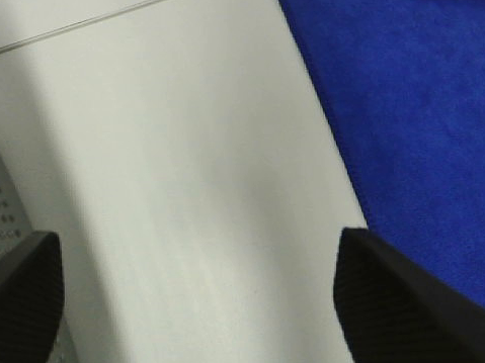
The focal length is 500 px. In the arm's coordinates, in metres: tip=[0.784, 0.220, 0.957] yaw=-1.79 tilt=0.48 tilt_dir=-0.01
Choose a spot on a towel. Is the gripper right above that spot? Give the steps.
Towel: pixel (422, 106)
Going straight down, the gripper lands at: (225, 214)
Gap right in the picture ≈ 0.133 m
Gap up in the picture ≈ 0.075 m
Picture right, in the arm's axes = (cos(yaw), sin(yaw)) = (cos(-1.79), sin(-1.79)) = (-0.217, -0.976)
Picture up, in the arm's axes = (-sin(yaw), cos(yaw)) = (0.976, -0.217)
Move = gap right * picture right + gap up * picture up = 0.133 * (-0.217, -0.976) + 0.075 * (0.976, -0.217) = (0.044, -0.146) m
Target = tip + move = (0.784, 0.220) + (0.044, -0.146) = (0.828, 0.074) m
Distance to move = sqrt(0.044^2 + (-0.146)^2) = 0.152 m
Lined up (within 0.02 m)? 0.152 >= 0.02, so no
